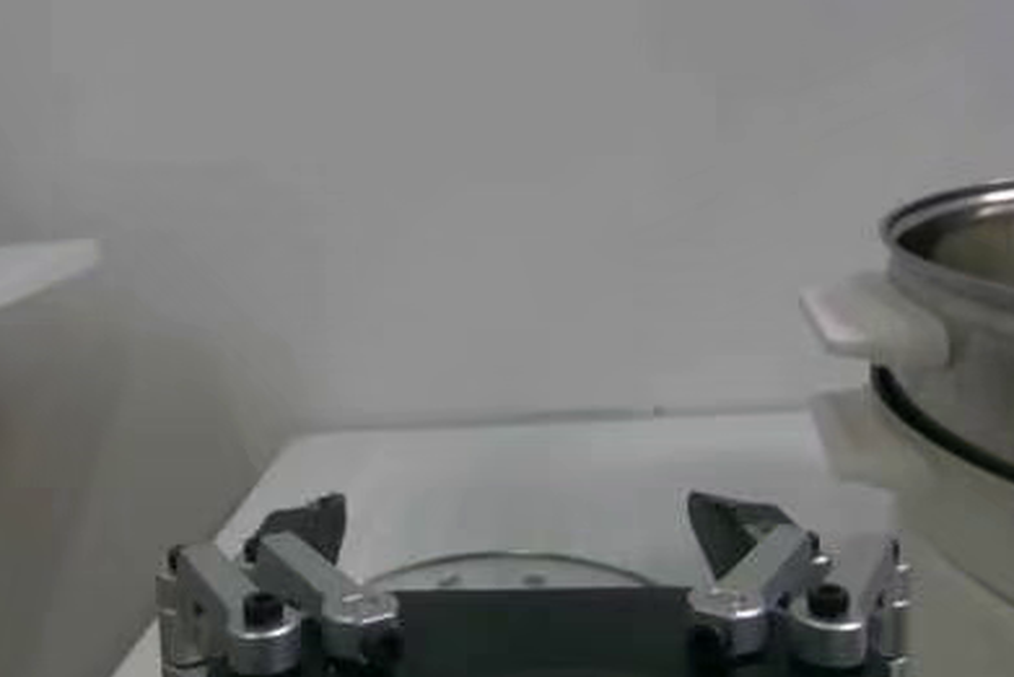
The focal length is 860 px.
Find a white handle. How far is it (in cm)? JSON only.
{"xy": [872, 325], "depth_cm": 35.0}
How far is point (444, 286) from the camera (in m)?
0.745
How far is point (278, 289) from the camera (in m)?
0.768
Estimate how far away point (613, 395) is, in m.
0.751
